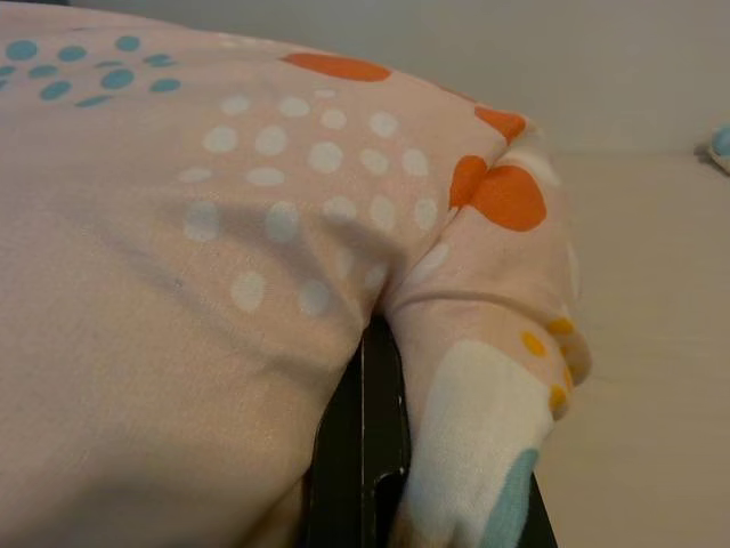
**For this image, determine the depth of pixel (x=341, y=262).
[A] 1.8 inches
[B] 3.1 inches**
[B] 3.1 inches

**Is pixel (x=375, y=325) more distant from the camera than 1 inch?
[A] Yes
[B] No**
[A] Yes

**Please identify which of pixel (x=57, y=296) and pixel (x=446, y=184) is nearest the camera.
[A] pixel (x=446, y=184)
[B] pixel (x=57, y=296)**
[B] pixel (x=57, y=296)

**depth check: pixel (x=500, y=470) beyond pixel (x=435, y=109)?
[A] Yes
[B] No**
[B] No

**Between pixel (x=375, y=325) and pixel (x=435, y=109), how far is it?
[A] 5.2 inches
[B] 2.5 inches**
[B] 2.5 inches

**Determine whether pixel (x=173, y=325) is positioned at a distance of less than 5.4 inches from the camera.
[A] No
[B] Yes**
[B] Yes

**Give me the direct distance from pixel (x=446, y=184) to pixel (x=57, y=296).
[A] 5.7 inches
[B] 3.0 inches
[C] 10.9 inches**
[B] 3.0 inches

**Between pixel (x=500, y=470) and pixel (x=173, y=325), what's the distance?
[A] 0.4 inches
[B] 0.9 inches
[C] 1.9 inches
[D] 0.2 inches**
[C] 1.9 inches

